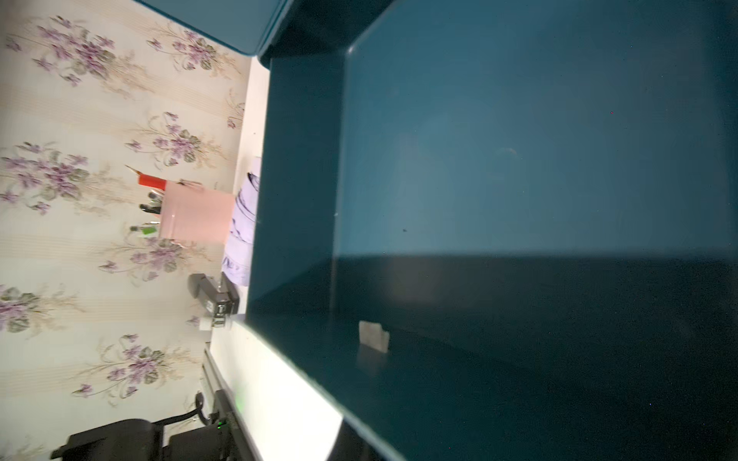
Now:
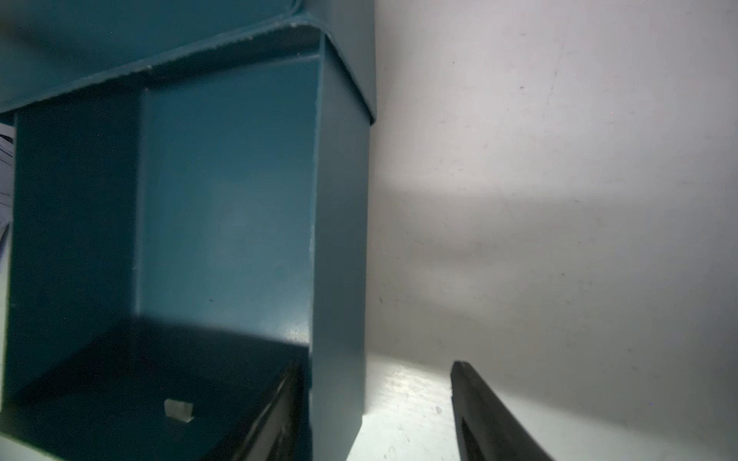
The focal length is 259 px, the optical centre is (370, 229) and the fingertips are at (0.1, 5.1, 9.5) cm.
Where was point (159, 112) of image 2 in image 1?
[357, 69]
